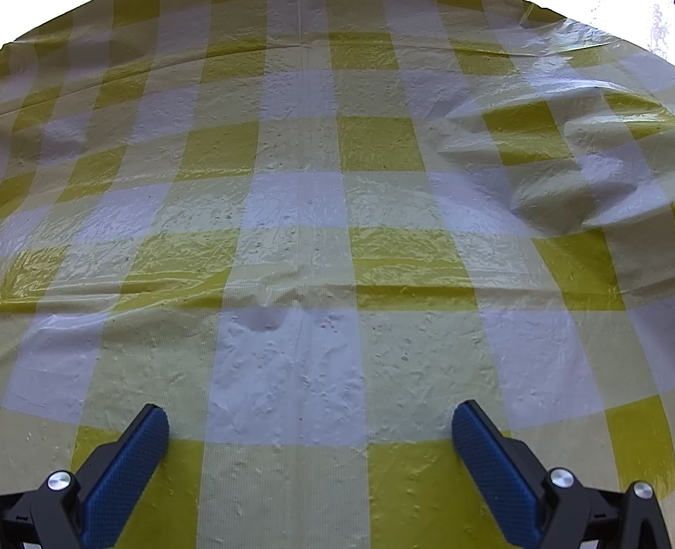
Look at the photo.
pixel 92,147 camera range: 234 mm
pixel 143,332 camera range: 129 mm
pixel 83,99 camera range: 242 mm
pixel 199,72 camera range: 253 mm
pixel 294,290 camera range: 148 mm
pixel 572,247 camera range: 180 mm
